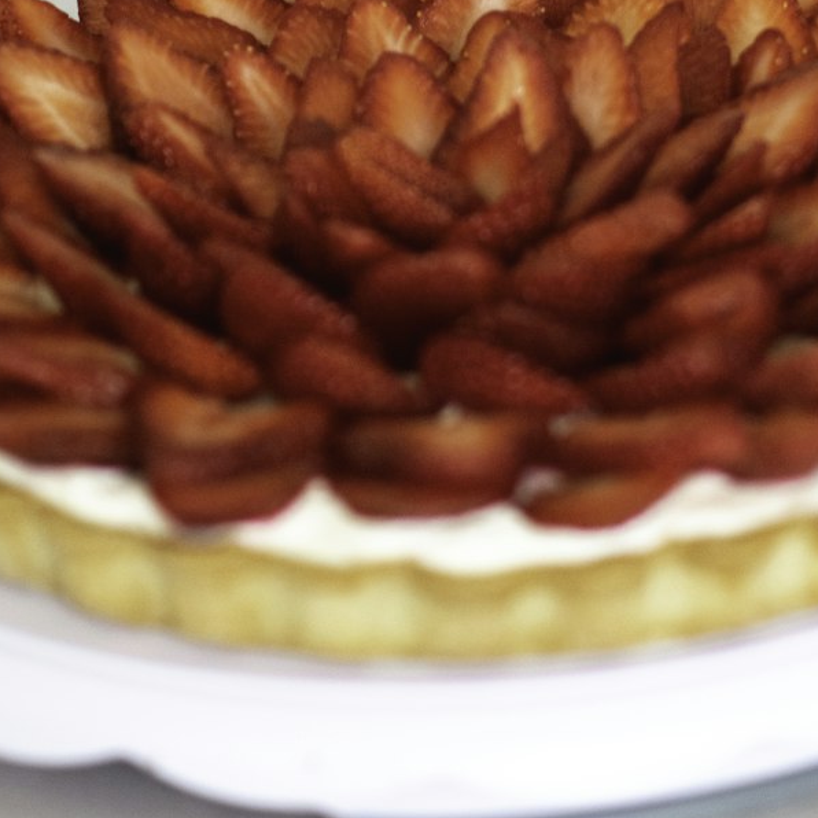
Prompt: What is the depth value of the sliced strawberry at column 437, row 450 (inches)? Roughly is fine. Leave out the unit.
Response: 25

